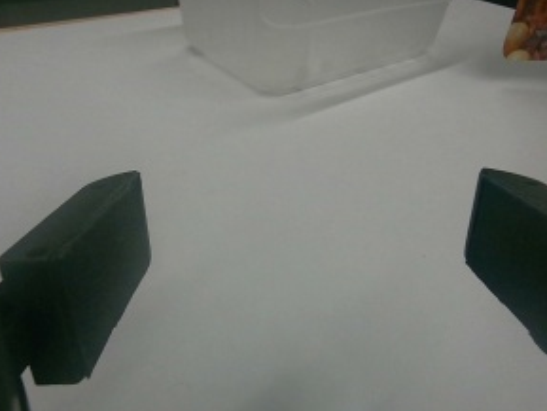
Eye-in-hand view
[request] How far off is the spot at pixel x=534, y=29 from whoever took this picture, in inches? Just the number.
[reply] 13.4
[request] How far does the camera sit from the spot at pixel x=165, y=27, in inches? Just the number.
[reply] 16.6
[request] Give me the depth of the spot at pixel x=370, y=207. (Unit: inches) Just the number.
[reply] 8.5
